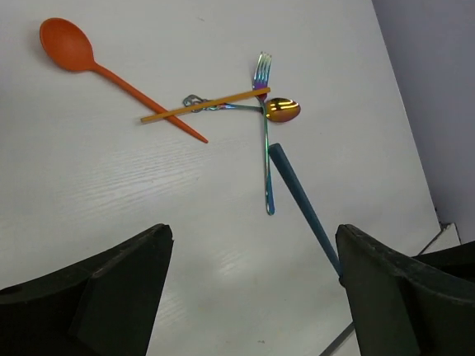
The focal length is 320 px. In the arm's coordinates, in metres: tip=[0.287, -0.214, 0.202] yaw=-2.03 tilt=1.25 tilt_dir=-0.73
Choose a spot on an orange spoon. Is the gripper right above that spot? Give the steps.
Orange spoon: pixel (67, 44)
Going straight down, the gripper lands at: (130, 254)
Error right in the image: about -0.077 m
Error up in the image: about 0.174 m
Image right, in the arm's axes = (cos(yaw), sin(yaw)) = (cos(-2.03), sin(-2.03)) = (-0.443, -0.896)
Image up, in the arm's axes = (-sin(yaw), cos(yaw)) = (0.896, -0.443)
Move = error right * image right + error up * image up = -0.077 * (-0.443, -0.896) + 0.174 * (0.896, -0.443) = (0.190, -0.008) m
Goal = tip + move = (0.287, -0.214) + (0.190, -0.008) = (0.477, -0.222) m
Length of the move = sqrt(0.190^2 + (-0.008)^2) = 0.190 m
Lined up (within 0.02 m)? 0.190 >= 0.02, so no
